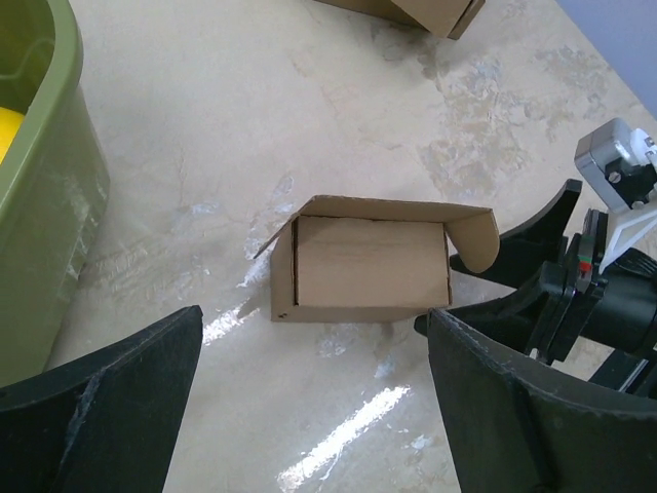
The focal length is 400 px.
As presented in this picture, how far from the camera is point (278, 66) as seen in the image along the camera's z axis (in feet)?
1.376

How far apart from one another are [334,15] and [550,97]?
0.988ft

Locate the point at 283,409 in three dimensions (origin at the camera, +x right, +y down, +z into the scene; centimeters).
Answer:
(-4.1, 12.6, 31.7)

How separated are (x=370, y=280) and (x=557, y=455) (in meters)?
0.193

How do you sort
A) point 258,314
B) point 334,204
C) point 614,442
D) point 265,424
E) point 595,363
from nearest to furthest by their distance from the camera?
point 614,442, point 334,204, point 265,424, point 258,314, point 595,363

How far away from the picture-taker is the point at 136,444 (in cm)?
9.7

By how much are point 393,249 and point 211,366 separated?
0.170 m

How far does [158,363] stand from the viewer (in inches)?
4.32

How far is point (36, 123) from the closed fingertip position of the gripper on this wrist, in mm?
143

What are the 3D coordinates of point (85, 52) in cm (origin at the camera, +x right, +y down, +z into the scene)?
(-23.0, -18.1, 36.5)

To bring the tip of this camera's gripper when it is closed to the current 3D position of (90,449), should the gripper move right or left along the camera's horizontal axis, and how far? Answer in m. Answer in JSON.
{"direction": "left", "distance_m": 0.041}

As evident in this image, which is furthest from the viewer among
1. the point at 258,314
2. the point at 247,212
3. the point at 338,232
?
the point at 247,212

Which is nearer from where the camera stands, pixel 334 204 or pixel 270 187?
pixel 334 204

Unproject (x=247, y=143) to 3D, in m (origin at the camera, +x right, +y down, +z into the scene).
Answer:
(-0.083, -0.101, 0.381)

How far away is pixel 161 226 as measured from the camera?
335 millimetres

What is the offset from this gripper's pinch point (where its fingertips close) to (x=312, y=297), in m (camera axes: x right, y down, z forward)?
(-0.006, 0.004, 0.095)

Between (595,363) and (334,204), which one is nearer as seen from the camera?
(334,204)

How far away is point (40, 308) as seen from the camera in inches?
9.00

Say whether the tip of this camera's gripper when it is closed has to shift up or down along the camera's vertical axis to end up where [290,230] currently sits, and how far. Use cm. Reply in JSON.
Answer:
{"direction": "up", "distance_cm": 3.6}

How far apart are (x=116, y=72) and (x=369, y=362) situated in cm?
35.1

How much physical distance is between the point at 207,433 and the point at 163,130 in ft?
0.857

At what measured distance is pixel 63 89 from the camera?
177 mm

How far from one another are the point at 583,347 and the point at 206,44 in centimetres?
49.9

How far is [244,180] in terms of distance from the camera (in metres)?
0.369

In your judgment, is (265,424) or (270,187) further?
(270,187)

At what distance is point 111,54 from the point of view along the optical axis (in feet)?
1.217

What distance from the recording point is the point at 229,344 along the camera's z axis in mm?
321
